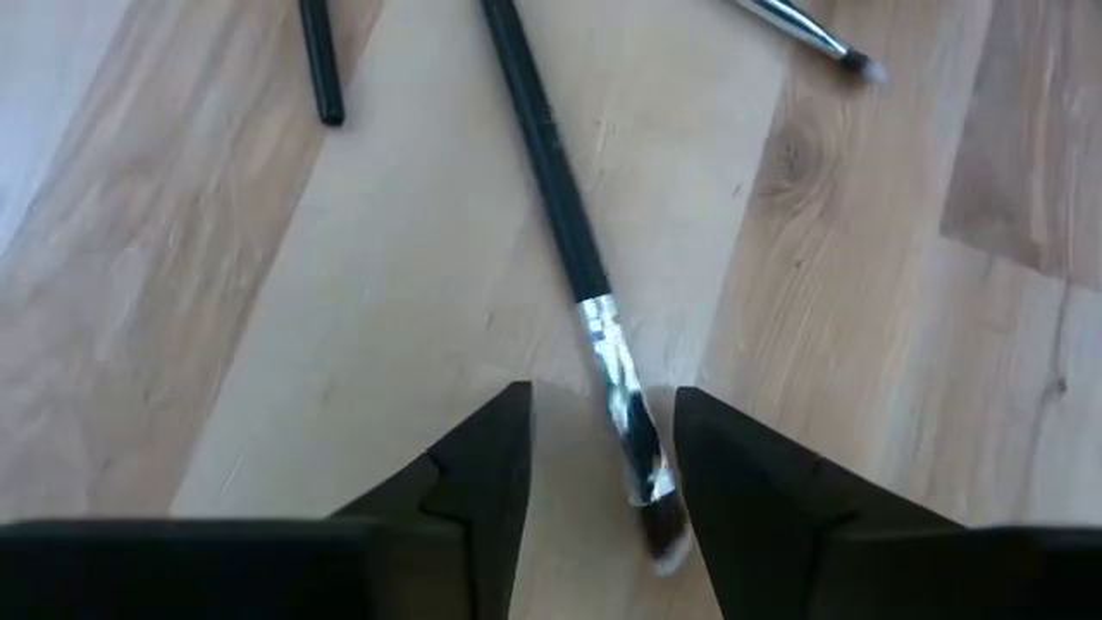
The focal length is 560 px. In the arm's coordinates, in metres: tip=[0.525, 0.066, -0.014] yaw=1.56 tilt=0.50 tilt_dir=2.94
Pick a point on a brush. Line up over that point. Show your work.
Brush: at (586, 295)
Going straight down, the gripper lands at: (602, 406)
Gap right in the picture ≈ -0.003 m
Gap up in the picture ≈ 0.022 m
Picture right, in the arm's axes = (cos(yaw), sin(yaw)) = (cos(1.56), sin(1.56)) = (0.011, 1.000)
Picture up, in the arm's axes = (-sin(yaw), cos(yaw)) = (-1.000, 0.011)
Move = gap right × picture right + gap up × picture up = -0.003 × (0.011, 1.000) + 0.022 × (-1.000, 0.011) = (-0.022, -0.003) m
Target = tip + move = (0.525, 0.066) + (-0.022, -0.003) = (0.503, 0.063) m
Distance to move = √((-0.022)² + (-0.003)²) = 0.022 m
Already lined up (within 0.02 m)? 0.022 ≥ 0.02, so no
